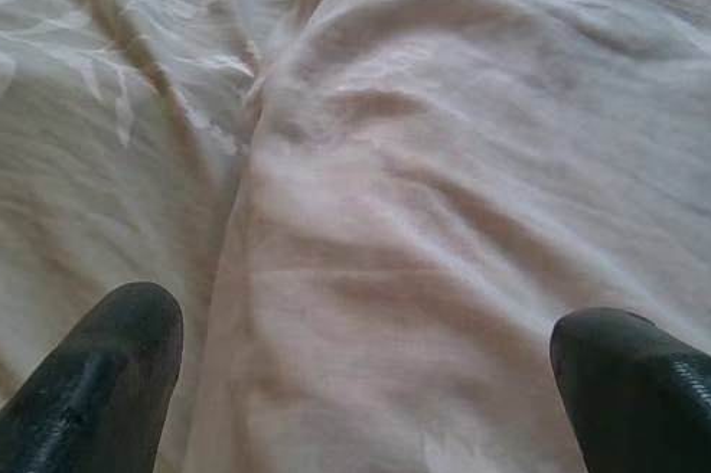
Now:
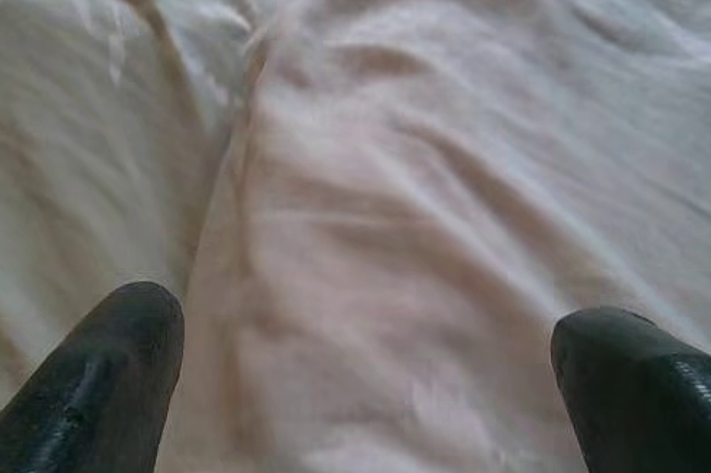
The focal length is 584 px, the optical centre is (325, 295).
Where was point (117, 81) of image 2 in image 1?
[126, 142]
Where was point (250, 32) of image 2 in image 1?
[252, 80]
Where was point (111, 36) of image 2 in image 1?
[118, 100]
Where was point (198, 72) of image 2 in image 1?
[203, 125]
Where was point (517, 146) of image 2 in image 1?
[523, 177]
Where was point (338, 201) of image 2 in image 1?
[338, 254]
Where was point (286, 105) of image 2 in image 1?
[281, 162]
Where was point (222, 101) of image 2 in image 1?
[230, 150]
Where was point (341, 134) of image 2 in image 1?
[338, 185]
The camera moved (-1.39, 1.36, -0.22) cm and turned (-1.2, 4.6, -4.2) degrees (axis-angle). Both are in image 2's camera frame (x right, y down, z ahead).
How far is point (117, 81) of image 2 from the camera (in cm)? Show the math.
Same point in image 1: (126, 142)
Lens distortion: small
Corrected for the turn = (126, 142) rotated by (1.2, -4.6, 4.2) degrees = (84, 107)
Shift in x = 84 − 117 = -33 px
Pixels from centre = 84 − 325 = -241 px
Depth = (focal length × move right − pixels from centre × move ahead) ÷ shift = (584 × (-1.39) − (-241) × (-0.22)) ÷ (-33) = (-811.76 − 53.02) ÷ (-33) = -864.78 ÷ (-33) = 26.2 cm
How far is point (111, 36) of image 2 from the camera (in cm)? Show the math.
Same point in image 1: (118, 100)
Lens distortion: small
Corrected for the turn = (118, 100) rotated by (1.2, -4.6, 4.2) degrees = (78, 63)
Shift in x = 78 − 111 = -33 px
Pixels from centre = 78 − 325 = -247 px
Depth = (focal length × move right − pixels from centre × move ahead) ÷ shift = (584 × (-1.39) − (-247) × (-0.22)) ÷ (-33) = (-811.76 − 54.34) ÷ (-33) = -866.1 ÷ (-33) = 26.2 cm
